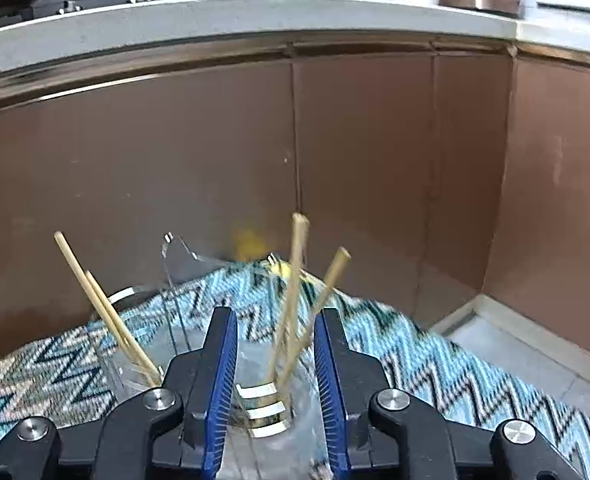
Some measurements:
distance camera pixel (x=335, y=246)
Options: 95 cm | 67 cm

67 cm

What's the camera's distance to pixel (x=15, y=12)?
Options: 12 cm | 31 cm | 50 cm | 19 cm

50 cm

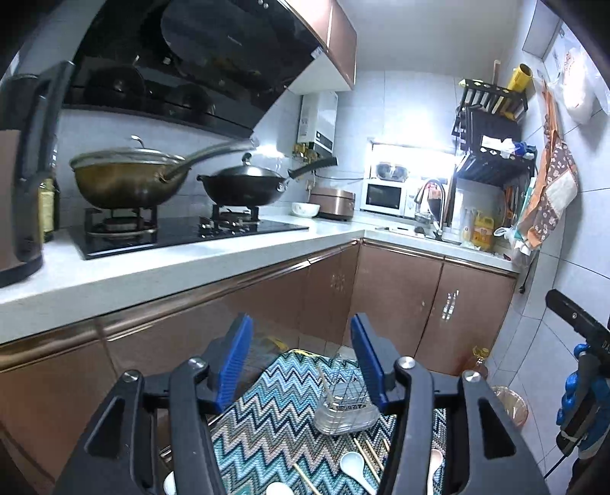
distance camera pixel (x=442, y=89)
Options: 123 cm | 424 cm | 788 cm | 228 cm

123 cm

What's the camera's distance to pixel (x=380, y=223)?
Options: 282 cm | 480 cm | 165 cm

165 cm

